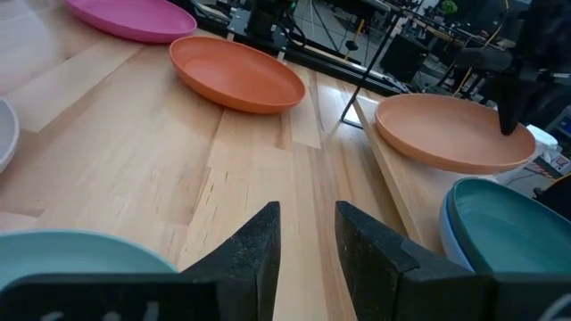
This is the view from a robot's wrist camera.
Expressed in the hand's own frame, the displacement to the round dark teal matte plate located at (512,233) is 21.7 cm right, 11.1 cm down and 14.7 cm forward.
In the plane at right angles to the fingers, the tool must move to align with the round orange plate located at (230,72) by 9.3 cm left and 3.0 cm up.
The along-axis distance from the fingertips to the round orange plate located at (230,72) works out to 35.9 cm.
